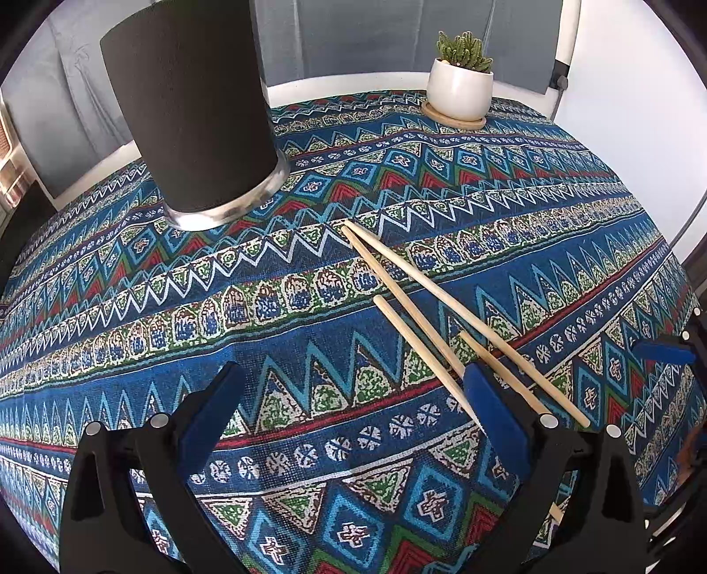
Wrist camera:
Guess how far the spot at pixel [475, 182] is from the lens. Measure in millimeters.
196 mm.
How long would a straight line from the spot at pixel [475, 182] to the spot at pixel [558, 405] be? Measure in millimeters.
176 mm.
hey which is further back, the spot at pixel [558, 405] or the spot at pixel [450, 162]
The spot at pixel [450, 162].
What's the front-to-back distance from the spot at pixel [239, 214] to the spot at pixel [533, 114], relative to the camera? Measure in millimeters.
152 mm.
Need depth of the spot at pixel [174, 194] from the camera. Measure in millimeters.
156 mm.
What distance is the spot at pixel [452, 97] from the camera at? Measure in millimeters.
232 mm.
